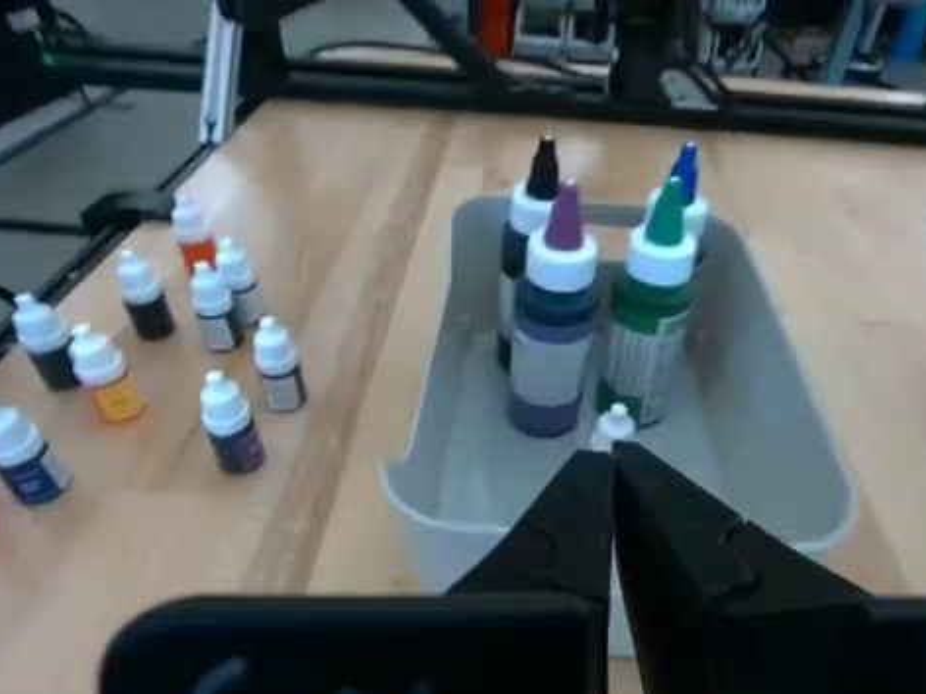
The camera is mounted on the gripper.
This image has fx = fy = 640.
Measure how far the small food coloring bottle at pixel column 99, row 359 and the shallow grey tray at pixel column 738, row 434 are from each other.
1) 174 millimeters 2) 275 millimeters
2
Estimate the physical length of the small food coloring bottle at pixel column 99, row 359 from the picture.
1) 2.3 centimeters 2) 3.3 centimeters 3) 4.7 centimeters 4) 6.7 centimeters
3
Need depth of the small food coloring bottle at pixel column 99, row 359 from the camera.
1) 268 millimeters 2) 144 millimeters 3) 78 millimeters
1
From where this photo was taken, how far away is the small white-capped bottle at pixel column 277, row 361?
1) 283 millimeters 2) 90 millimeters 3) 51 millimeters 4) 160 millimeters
1
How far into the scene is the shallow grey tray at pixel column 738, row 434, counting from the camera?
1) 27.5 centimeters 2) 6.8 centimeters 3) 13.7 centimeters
1
